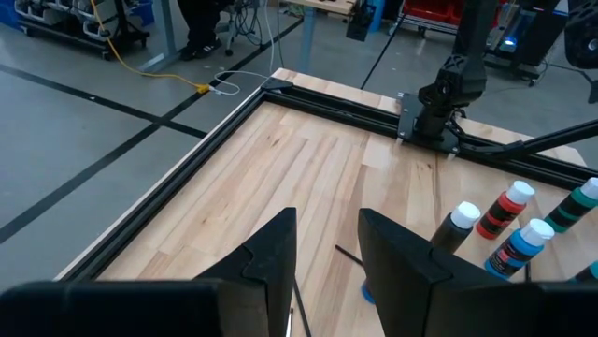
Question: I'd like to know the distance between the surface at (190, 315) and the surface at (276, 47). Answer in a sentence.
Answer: The actual distance between the surface at (190, 315) and the surface at (276, 47) is close to 3398 millimetres.

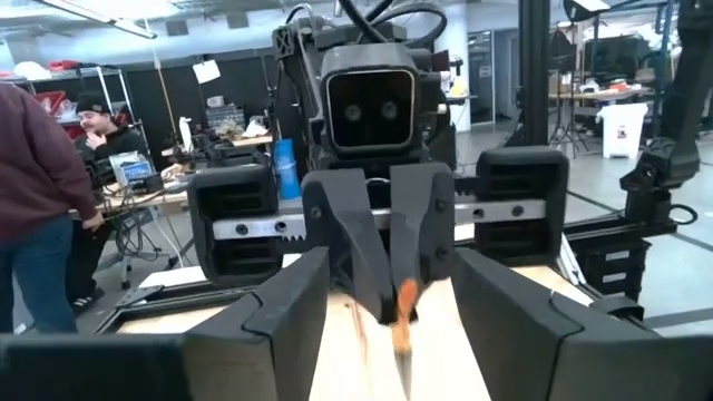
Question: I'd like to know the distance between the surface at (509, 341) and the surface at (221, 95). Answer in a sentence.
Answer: The actual distance between the surface at (509, 341) and the surface at (221, 95) is close to 4621 millimetres.

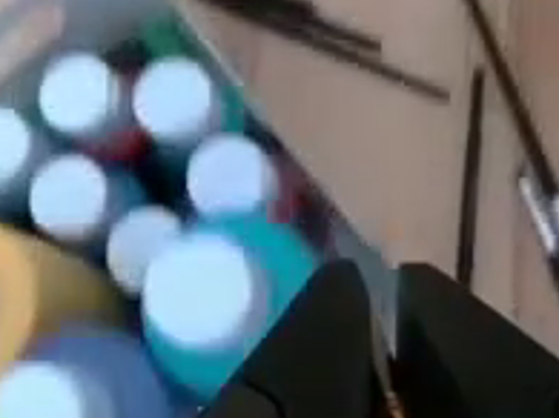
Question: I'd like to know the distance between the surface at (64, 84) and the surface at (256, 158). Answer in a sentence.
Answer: The actual distance between the surface at (64, 84) and the surface at (256, 158) is close to 73 millimetres.

